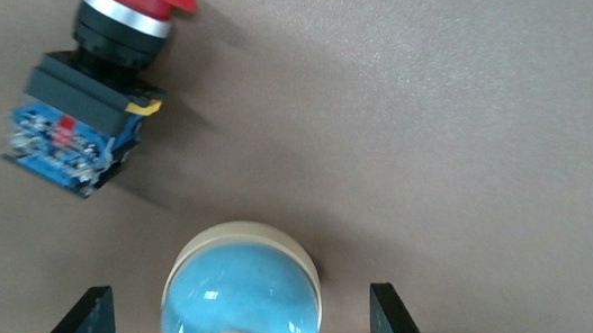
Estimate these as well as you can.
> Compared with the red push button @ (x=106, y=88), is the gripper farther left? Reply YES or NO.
NO
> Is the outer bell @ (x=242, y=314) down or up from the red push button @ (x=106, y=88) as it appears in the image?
down
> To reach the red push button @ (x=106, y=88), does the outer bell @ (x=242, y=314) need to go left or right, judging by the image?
left
